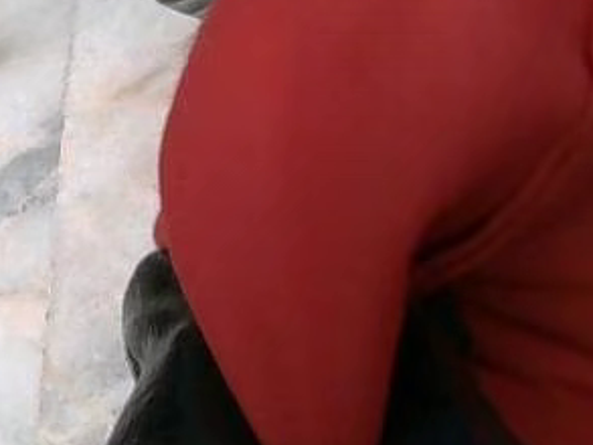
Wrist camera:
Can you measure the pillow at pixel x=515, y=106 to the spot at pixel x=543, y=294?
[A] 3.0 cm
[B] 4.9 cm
A
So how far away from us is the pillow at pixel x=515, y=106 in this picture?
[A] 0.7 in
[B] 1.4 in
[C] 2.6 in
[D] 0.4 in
C
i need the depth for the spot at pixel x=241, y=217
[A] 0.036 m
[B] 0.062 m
B
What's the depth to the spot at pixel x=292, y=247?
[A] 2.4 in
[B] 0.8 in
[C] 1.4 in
A
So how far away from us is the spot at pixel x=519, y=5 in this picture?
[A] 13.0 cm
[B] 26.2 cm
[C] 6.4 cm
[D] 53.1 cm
C
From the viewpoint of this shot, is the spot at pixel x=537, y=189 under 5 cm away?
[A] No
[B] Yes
A
